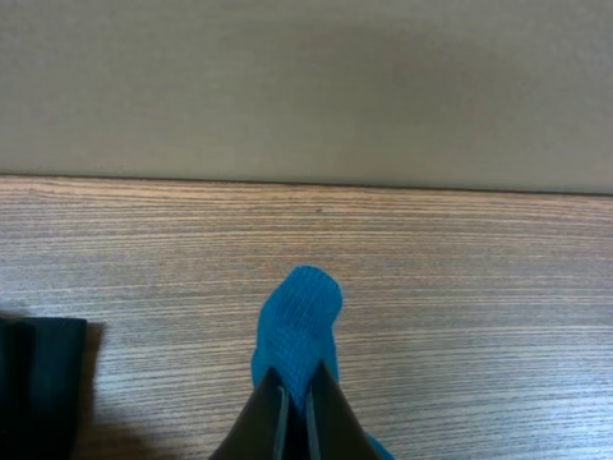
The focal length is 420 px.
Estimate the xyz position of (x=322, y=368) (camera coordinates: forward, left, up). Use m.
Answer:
(0.085, -0.003, -0.029)

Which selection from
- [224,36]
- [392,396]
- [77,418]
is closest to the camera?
[224,36]

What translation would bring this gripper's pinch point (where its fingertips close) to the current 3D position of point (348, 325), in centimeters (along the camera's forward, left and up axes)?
(15.2, -2.7, -2.3)

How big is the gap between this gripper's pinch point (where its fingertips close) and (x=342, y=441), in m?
0.037

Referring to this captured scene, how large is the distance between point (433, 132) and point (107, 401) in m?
0.227

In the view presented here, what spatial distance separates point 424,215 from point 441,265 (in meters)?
0.037

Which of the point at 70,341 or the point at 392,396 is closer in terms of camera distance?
the point at 70,341

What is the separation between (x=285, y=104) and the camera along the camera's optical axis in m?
0.206

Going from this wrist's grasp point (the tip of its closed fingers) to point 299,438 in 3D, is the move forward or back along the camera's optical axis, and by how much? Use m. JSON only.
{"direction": "back", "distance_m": 0.021}

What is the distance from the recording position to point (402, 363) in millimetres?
243

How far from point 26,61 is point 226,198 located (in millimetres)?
128

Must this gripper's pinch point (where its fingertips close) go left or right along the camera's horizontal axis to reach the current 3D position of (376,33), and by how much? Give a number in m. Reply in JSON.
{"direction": "right", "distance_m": 0.030}

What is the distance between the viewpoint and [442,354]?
9.79 inches

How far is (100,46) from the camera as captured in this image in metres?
0.167

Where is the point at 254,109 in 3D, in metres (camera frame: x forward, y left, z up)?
(0.208, 0.026, 0.061)

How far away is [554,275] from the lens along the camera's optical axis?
285 millimetres

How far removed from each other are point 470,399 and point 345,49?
0.202 meters

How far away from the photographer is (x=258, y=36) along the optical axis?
0.167 metres

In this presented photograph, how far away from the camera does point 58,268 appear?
0.234 meters

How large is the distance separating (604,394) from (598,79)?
18.7cm

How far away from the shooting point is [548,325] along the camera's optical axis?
0.268 m

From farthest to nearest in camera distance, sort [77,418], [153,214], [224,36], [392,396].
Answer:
[153,214]
[392,396]
[77,418]
[224,36]

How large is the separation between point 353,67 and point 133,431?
0.206 metres

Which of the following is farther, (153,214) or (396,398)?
(153,214)

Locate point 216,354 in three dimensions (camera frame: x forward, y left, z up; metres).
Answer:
(0.228, 0.050, -0.069)

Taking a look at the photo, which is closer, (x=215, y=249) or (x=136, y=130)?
(x=136, y=130)

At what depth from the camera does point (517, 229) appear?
0.296m
